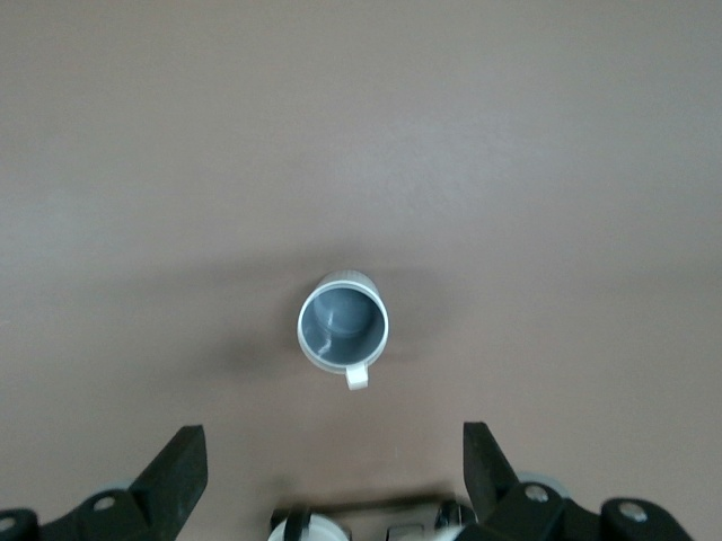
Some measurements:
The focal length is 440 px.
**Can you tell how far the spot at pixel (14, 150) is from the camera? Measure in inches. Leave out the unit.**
18.0

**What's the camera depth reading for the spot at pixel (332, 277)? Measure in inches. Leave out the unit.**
17.3

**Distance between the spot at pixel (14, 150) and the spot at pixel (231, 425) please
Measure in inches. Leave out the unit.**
14.9

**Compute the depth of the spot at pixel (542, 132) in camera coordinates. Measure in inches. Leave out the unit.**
17.9

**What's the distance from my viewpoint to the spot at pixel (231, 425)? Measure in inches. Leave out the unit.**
19.9

